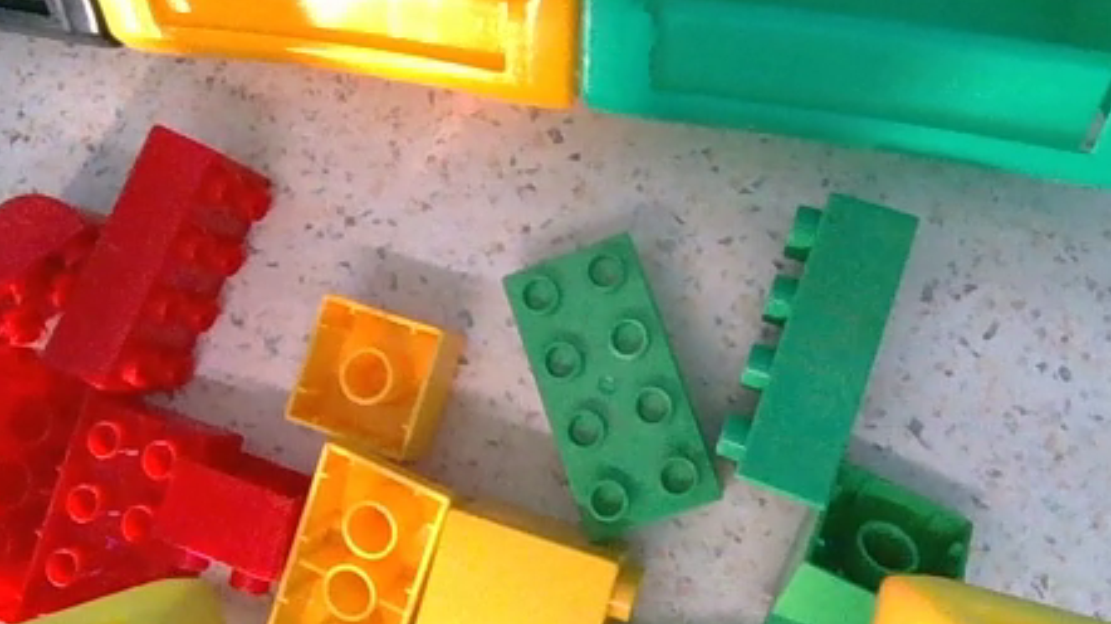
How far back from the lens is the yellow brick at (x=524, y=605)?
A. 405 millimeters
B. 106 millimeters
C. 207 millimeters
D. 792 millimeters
C. 207 millimeters
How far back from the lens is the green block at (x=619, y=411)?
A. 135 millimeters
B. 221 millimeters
B. 221 millimeters
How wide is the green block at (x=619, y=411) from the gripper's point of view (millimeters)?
31 millimeters
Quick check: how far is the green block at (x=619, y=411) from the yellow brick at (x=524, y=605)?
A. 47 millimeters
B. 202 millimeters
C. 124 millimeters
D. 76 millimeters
A. 47 millimeters
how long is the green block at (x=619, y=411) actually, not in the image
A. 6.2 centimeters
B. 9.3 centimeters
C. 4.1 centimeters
A. 6.2 centimeters
